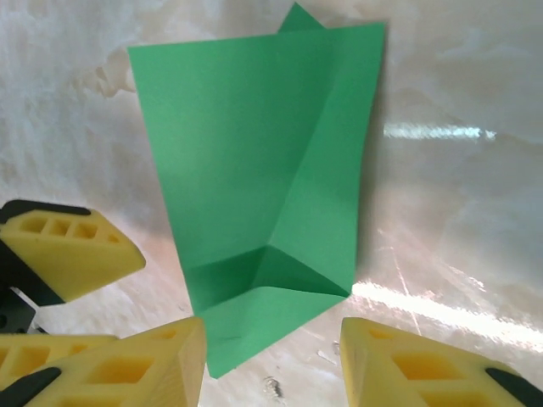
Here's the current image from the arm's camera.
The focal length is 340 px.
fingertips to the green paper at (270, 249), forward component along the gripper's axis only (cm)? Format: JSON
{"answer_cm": 6.7}
